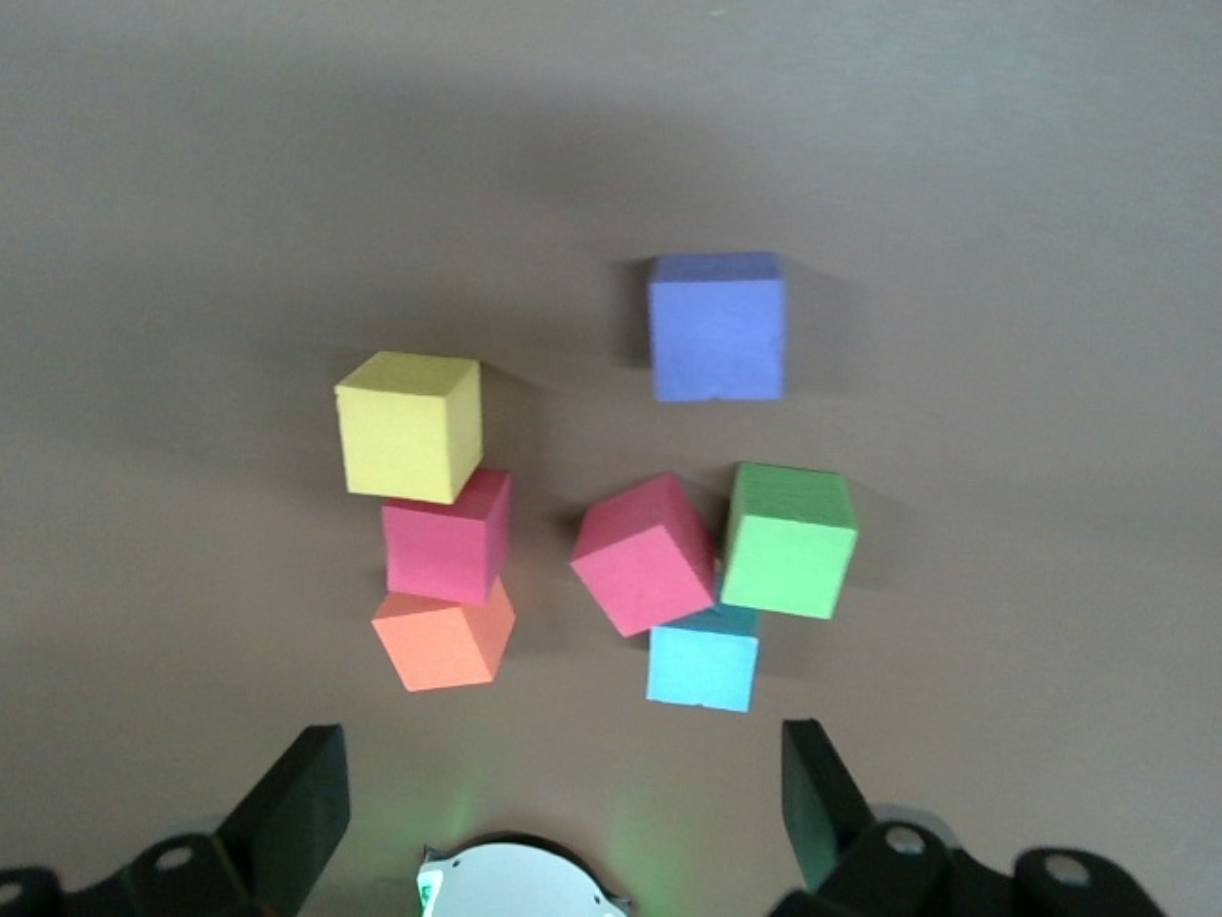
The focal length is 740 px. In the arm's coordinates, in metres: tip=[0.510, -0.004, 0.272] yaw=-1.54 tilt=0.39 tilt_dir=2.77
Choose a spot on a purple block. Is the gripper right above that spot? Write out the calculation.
Purple block: pixel (715, 304)
Going straight down, the gripper lands at: (658, 383)
Offset right in the image ≈ 0.025 m
Offset up in the image ≈ 0.039 m
Image right, in the arm's axes = (cos(yaw), sin(yaw)) = (cos(-1.54), sin(-1.54)) = (0.031, -1.000)
Image up, in the arm's axes = (-sin(yaw), cos(yaw)) = (1.000, 0.031)
Move = offset right * image right + offset up * image up = 0.025 * (0.031, -1.000) + 0.039 * (1.000, 0.031) = (0.040, -0.024) m
Target = tip + move = (0.510, -0.004) + (0.040, -0.024) = (0.550, -0.028) m
Distance to move = sqrt(0.040^2 + (-0.024)^2) = 0.047 m
Lined up (within 0.02 m)? 0.047 >= 0.02, so no
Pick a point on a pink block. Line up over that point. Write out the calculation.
Pink block: pixel (642, 554)
Going straight down, the gripper lands at: (658, 383)
Offset right in the image ≈ -0.006 m
Offset up in the image ≈ -0.099 m
Image right, in the arm's axes = (cos(yaw), sin(yaw)) = (cos(-1.54), sin(-1.54)) = (0.031, -1.000)
Image up, in the arm's axes = (-sin(yaw), cos(yaw)) = (1.000, 0.031)
Move = offset right * image right + offset up * image up = -0.006 * (0.031, -1.000) + (-0.099) * (1.000, 0.031) = (-0.099, 0.003) m
Target = tip + move = (0.510, -0.004) + (-0.099, 0.003) = (0.411, -0.001) m
Distance to move = sqrt((-0.099)^2 + 0.003^2) = 0.099 m
Lined up before moving (within 0.02 m)? 0.099 >= 0.02, so no
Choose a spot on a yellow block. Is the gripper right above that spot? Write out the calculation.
Yellow block: pixel (409, 405)
Going straight down, the gripper lands at: (658, 383)
Offset right in the image ≈ -0.126 m
Offset up in the image ≈ -0.017 m
Image right, in the arm's axes = (cos(yaw), sin(yaw)) = (cos(-1.54), sin(-1.54)) = (0.031, -1.000)
Image up, in the arm's axes = (-sin(yaw), cos(yaw)) = (1.000, 0.031)
Move = offset right * image right + offset up * image up = -0.126 * (0.031, -1.000) + (-0.017) * (1.000, 0.031) = (-0.021, 0.125) m
Target = tip + move = (0.510, -0.004) + (-0.021, 0.125) = (0.489, 0.121) m
Distance to move = sqrt((-0.021)^2 + 0.125^2) = 0.127 m
Lined up (within 0.02 m)? 0.127 >= 0.02, so no
